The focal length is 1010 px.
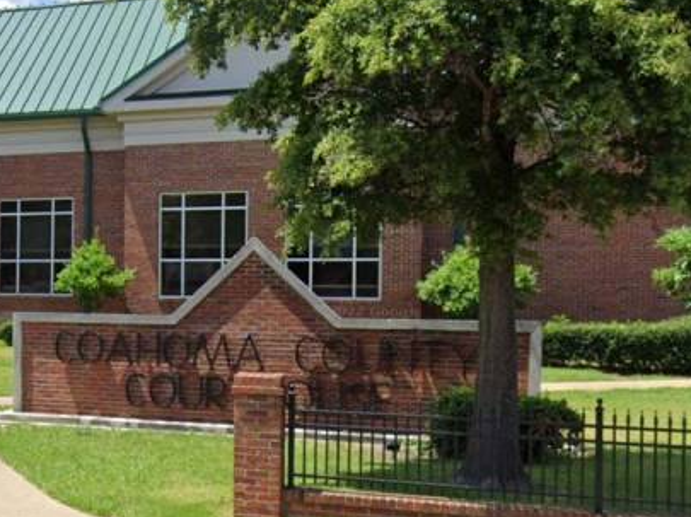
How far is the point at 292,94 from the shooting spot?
9.84 m

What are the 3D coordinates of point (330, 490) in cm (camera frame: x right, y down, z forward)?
(-14, 209, 910)

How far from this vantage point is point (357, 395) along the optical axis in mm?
13405

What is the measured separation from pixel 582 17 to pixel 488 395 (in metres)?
4.07

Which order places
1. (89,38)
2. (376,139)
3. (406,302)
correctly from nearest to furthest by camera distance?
(376,139)
(406,302)
(89,38)

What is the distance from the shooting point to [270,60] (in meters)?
24.4

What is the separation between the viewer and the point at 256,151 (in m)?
25.7

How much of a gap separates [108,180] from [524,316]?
1159cm

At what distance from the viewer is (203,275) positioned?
25890 millimetres

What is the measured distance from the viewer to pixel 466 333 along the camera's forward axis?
13.2m

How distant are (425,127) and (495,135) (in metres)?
0.75

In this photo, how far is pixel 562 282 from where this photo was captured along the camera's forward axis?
25.0 meters

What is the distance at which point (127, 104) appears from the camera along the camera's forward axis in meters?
25.5

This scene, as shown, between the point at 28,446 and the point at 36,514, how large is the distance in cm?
337

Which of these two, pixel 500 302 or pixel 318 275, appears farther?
pixel 318 275

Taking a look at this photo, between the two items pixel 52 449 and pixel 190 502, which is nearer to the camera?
pixel 190 502

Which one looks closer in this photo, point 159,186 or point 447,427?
point 447,427

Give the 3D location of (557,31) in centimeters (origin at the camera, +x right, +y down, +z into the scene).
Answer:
(149, -161, 742)

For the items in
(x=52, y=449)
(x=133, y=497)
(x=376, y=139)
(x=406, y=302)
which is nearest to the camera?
(x=376, y=139)

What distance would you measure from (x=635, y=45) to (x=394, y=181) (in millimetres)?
3095

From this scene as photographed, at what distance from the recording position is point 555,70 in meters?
7.43

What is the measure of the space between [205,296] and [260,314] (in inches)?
32.3

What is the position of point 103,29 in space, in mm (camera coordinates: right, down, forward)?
(-7205, -6817, 29549)
